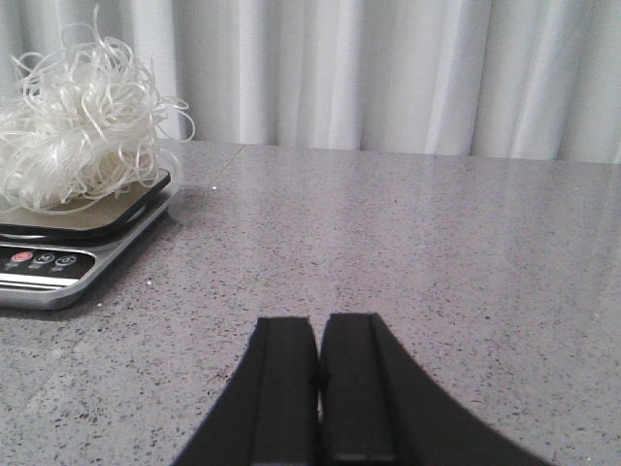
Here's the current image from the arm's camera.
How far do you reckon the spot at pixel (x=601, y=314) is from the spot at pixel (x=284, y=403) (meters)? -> 0.318 meters
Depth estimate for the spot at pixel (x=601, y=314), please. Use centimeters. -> 32.2 centimeters
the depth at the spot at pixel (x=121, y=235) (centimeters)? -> 34.4 centimeters
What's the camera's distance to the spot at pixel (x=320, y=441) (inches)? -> 3.0 inches
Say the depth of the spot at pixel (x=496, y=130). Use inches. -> 27.0 inches
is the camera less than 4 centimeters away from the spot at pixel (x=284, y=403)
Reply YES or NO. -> NO
